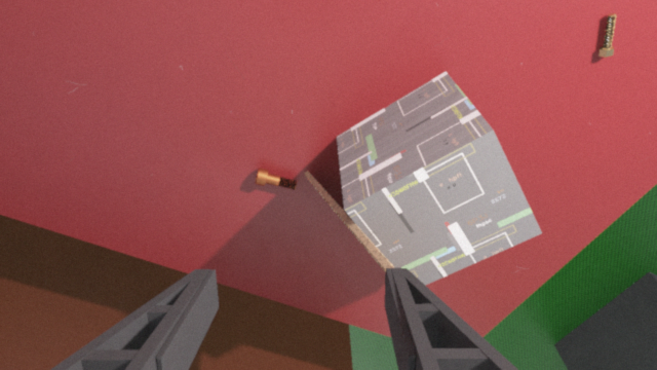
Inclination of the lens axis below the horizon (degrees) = 56
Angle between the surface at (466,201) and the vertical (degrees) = 90
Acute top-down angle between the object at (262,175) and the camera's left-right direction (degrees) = 18
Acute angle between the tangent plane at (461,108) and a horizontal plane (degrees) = 90
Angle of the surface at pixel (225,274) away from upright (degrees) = 90
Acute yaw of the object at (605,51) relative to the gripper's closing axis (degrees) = 78
